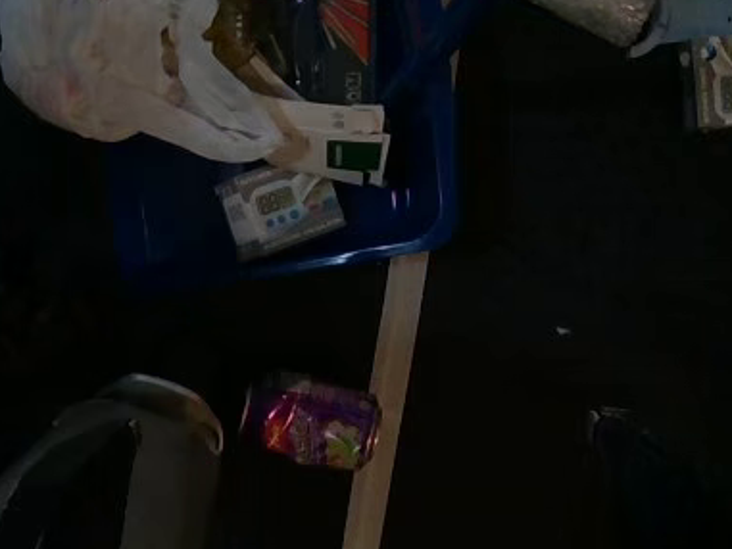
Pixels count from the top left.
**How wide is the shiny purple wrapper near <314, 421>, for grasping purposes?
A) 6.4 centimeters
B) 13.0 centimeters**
A

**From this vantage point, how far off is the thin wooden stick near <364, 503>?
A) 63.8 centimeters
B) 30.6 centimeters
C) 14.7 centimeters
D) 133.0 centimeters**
A

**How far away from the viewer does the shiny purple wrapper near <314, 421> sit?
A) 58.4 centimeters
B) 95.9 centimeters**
A

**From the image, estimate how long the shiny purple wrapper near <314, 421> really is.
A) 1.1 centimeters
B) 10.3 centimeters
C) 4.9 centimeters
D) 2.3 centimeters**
B

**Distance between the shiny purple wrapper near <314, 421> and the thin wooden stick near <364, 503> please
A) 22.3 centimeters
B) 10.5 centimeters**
B

